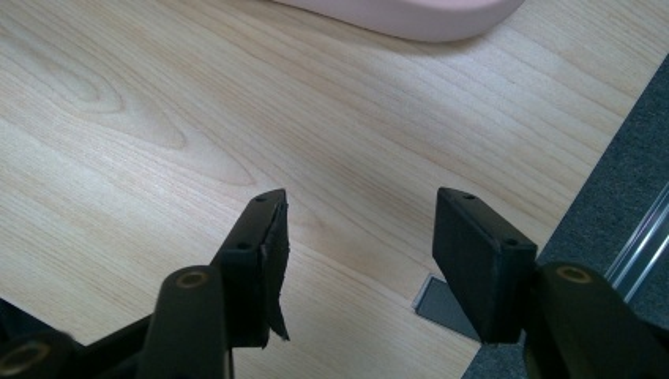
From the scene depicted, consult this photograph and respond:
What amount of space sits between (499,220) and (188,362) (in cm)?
7.1

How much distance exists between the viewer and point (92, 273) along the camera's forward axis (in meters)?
0.18

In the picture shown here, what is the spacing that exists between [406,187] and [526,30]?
0.314 feet

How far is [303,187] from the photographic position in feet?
0.56

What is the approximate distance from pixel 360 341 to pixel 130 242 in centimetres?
12.9

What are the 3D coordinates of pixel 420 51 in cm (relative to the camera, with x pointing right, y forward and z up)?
(4.2, 16.7, 6.7)

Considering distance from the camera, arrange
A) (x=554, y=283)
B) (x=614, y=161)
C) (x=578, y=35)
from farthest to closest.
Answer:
(x=614, y=161) > (x=578, y=35) > (x=554, y=283)

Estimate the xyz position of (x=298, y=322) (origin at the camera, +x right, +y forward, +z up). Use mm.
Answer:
(-18, 175, -68)

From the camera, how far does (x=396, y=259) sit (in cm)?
17.3

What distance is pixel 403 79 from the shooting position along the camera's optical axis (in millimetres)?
168

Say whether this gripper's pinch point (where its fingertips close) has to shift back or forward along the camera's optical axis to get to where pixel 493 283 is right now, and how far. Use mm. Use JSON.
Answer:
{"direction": "back", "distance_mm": 41}

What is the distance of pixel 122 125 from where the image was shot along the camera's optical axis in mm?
172

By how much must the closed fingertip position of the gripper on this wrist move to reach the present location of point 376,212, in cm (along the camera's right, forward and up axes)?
(1.2, 5.9, -0.5)

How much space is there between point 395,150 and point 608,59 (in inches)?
4.42

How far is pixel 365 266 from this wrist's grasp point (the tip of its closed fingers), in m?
0.07

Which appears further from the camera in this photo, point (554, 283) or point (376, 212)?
point (376, 212)

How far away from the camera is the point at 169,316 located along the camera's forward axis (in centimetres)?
5.8

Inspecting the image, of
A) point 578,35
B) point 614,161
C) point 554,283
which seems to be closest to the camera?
point 554,283

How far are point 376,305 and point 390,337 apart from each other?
0.059 feet

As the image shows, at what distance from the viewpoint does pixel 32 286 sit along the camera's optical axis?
17.7cm

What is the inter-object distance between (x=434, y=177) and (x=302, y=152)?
6.7 cm

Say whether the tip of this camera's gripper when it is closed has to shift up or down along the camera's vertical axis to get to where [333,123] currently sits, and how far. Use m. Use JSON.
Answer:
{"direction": "up", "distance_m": 0.039}

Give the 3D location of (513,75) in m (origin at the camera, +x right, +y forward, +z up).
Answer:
(0.088, 0.167, 0.056)

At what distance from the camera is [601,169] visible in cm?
80.2

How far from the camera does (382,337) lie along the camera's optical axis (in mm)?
175

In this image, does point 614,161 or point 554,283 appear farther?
point 614,161

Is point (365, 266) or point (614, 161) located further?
point (614, 161)
